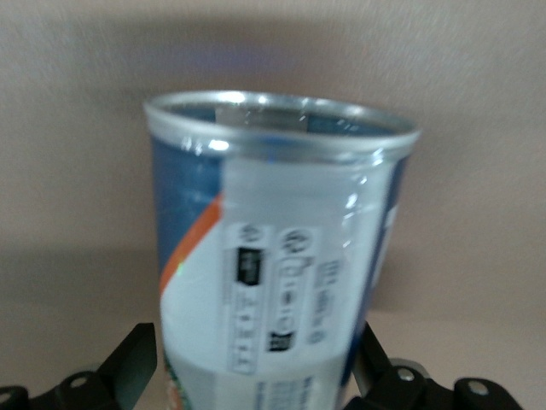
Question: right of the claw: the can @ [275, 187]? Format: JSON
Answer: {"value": true}

